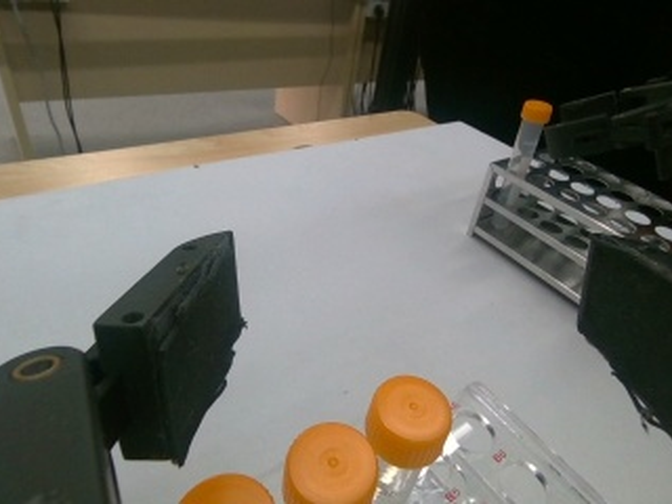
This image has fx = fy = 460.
### depth of the spot at pixel [641, 460]
I need it in m. A rough figure will do.
0.24 m

### What's the camera depth reading for the spot at pixel [24, 139], in m? A rough figure will do.
1.44 m

### Do you think the spot at pixel [324, 72] or the spot at pixel [309, 215] is closer to the camera?
the spot at pixel [309, 215]

### So how far away from us is the spot at pixel [101, 206] in this picture, in m? A rough figure will do.
0.38 m

### So how far away from us is the spot at pixel [526, 110] in this picture, in m? A rough figure will do.
0.34 m

### Camera-to-spot at pixel [532, 351] range, in m? A rough figure will do.
0.30 m

